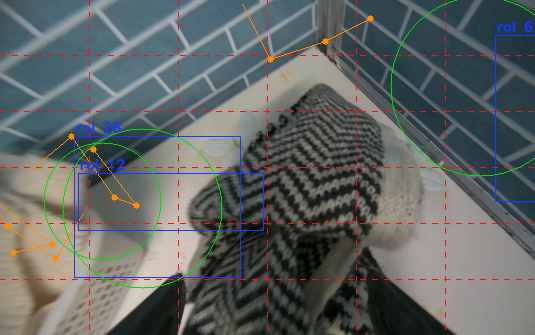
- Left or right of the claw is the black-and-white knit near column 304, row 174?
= right
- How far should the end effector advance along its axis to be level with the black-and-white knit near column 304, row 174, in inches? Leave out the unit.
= 1.2
